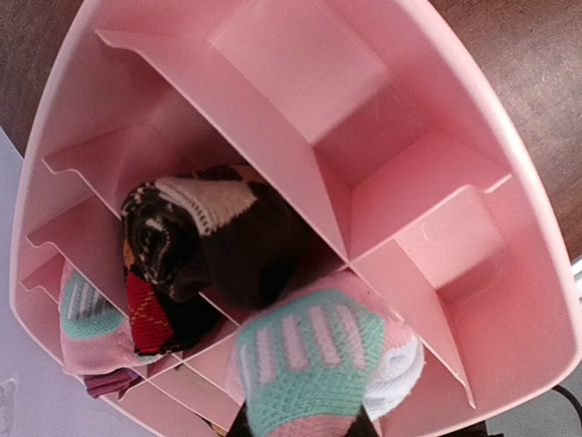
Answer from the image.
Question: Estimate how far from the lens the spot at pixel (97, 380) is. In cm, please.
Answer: Approximately 16 centimetres.

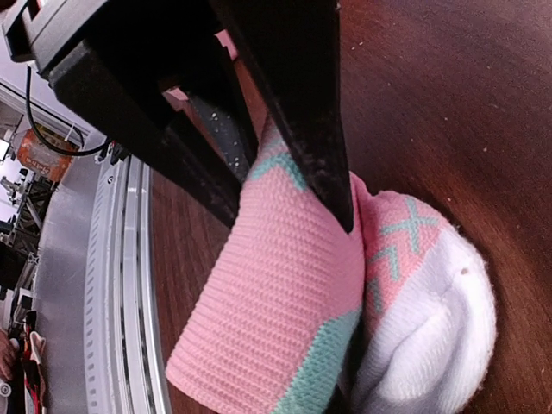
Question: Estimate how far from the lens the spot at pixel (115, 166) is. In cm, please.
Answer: Approximately 32 centimetres.

